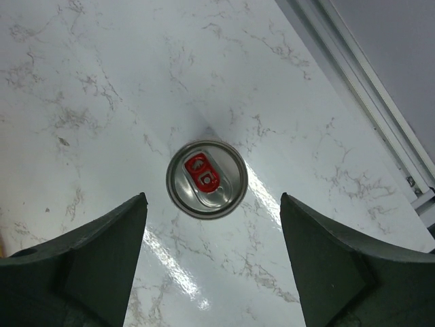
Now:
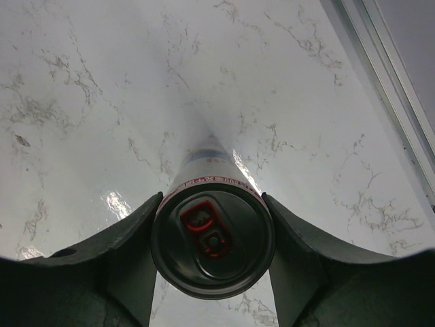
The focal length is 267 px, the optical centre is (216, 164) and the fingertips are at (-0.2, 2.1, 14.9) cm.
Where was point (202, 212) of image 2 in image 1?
[198, 161]
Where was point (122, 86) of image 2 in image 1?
[136, 94]
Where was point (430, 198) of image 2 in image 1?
[403, 170]
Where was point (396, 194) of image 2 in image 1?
[368, 166]
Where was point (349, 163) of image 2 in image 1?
[324, 143]
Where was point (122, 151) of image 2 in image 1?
[139, 144]
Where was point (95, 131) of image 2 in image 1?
[118, 130]
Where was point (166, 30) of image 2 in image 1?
[168, 49]
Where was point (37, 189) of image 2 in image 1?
[75, 178]
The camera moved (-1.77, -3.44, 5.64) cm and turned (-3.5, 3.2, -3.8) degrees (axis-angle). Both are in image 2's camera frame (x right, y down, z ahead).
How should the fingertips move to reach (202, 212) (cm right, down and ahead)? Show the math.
In image 1: (198, 161)
Lens distortion: small
With the camera's turn undone = (198, 161) rotated by (3.5, -3.2, 3.8) degrees = (184, 143)
Parallax in y = 143 - 212 = -69 px
Pixels from centre = 143 - 164 = -21 px
Depth = (focal length × move down - pixels from centre × move ahead) / parallax = (267 × (-3.44) - (-21) × 5.64) / (-69) = (-918.48 - (-118.44)) / (-69) = -800.04 / (-69) = 11.6 cm
Right of the camera = (x - centre x) × depth / focal length = (202 - 216) × 11.6 / 267 = -0.6 cm
Down from the camera = (y - centre y) × depth / focal length = (212 - 164) × 11.6 / 267 = 2.1 cm
Offset = (right, down, depth) - fingertips = (-0.6, 2.1, 11.6) - (-0.2, 2.1, 14.9) = (-0.4, 0.0, -3.3) cm
If I closed now, would that point be between the fingertips? no
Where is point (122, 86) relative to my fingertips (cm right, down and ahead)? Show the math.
In image 1: (136, 94)
Lens distortion: small
With the camera's turn undone = (136, 94) rotated by (3.5, -3.2, 3.8) degrees = (123, 69)
Parallax in y = 69 - 86 = -17 px
Pixels from centre = 69 - 164 = -95 px
Depth = (focal length × move down - pixels from centre × move ahead) / parallax = (267 × (-3.44) - (-95) × 5.64) / (-17) = (-918.48 - (-535.8)) / (-17) = -382.68 / (-17) = 22.5 cm
Right of the camera = (x - centre x) × depth / focal length = (122 - 216) × 22.5 / 267 = -7.9 cm
Down from the camera = (y - centre y) × depth / focal length = (86 - 164) × 22.5 / 267 = -6.6 cm
Offset = (right, down, depth) - fingertips = (-7.9, -6.6, 22.5) - (-0.2, 2.1, 14.9) = (-7.7, -8.7, 7.6) cm
If I closed now, would that point be between the fingertips? no
